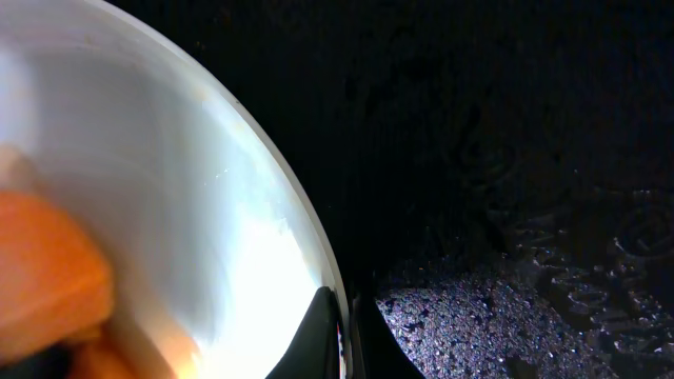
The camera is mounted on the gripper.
what depth is the point at (55,101) at
A) 6 centimeters B) 10 centimeters
=> B
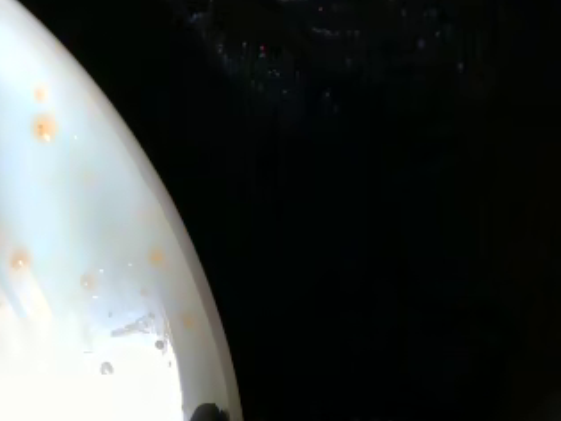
what depth is the point at (97,36) at
A) 7 centimeters B) 10 centimeters
=> B
